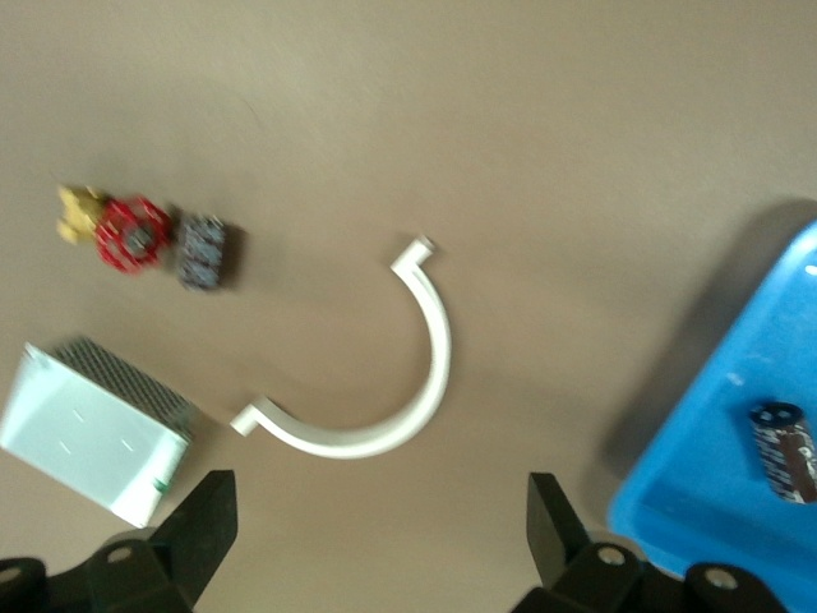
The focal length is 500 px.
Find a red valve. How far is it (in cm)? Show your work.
Position in the image: (134, 229)
Edges: (116, 268), (149, 202)
Size in pixels = √((149 − 116)² + (268 − 202)²) = 74 px
Actual size ≈ 4.9 cm
Depth = focal length × actual size / size in pixels = 500 × 4.9 / 74 = 33.1 cm
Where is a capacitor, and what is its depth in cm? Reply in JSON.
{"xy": [784, 439], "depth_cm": 31.3}
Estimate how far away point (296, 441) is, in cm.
36.2
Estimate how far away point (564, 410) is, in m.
0.36
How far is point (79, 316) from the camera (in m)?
0.39
